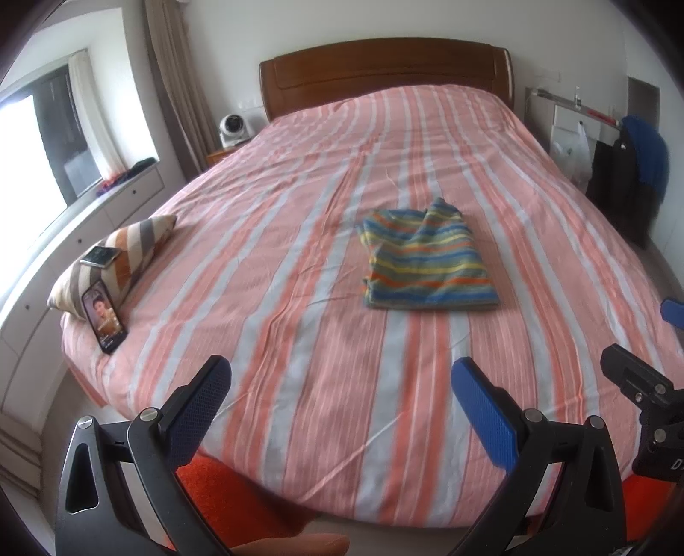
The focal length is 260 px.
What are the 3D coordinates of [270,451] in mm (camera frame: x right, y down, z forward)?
(-72, 181, 236)

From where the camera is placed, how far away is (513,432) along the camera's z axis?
5.6cm

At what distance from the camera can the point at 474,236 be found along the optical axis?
0.429m

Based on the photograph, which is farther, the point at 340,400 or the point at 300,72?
the point at 300,72

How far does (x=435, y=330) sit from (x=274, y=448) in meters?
0.236

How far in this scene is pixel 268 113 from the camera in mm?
1717

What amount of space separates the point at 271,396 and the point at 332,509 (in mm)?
151

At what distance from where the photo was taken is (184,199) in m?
0.816

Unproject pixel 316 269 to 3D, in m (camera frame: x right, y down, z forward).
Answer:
(-0.036, -0.023, 0.427)

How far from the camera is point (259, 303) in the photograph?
39.2 cm

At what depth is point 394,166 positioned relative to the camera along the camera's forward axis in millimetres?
716

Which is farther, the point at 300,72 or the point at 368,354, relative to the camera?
the point at 300,72

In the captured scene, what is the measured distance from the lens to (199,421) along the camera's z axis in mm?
75

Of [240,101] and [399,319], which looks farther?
[240,101]

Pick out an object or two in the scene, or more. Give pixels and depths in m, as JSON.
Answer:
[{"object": "small striped garment", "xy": [427, 261], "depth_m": 0.389}, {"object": "striped cushion", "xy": [124, 256], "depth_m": 0.489}, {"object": "bed", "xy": [299, 239], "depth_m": 0.498}]

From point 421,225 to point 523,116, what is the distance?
5.891 feet

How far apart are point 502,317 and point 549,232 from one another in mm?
283

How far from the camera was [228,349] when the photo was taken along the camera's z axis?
0.336 m
